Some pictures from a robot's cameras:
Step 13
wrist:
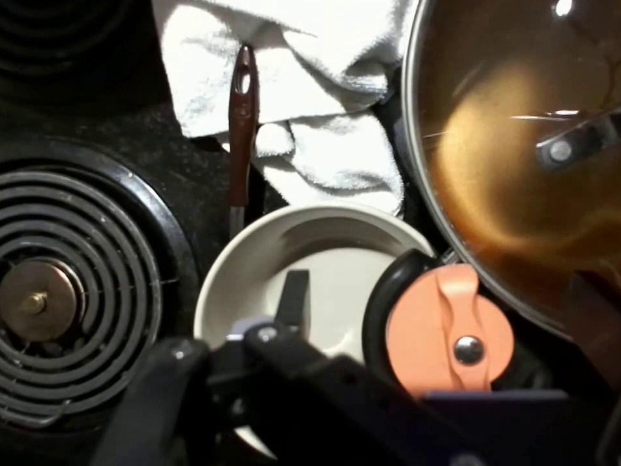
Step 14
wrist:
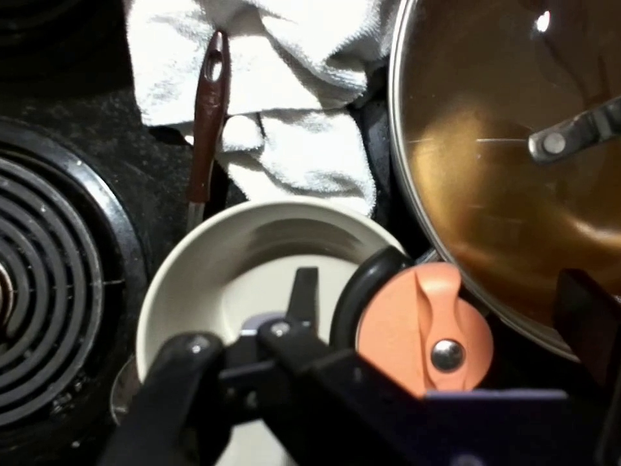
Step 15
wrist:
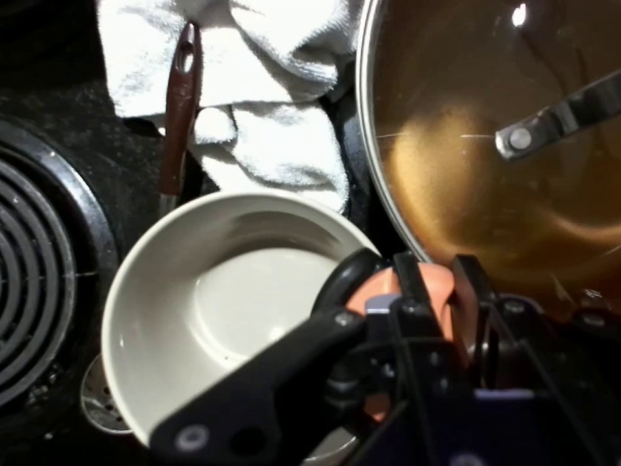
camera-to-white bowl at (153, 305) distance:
10.8 in
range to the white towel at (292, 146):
11.0 in
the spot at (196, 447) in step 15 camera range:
3.3 in
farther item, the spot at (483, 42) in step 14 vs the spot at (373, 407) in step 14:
the spot at (483, 42) in step 14
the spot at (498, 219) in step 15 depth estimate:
11.3 in
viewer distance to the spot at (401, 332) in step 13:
7.7 in
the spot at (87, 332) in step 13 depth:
14.0 in
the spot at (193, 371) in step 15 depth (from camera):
11.6 in
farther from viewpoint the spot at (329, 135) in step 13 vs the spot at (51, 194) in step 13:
the spot at (51, 194) in step 13
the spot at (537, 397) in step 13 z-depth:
3.7 in
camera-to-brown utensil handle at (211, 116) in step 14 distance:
11.1 in
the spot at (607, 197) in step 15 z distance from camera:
10.9 in
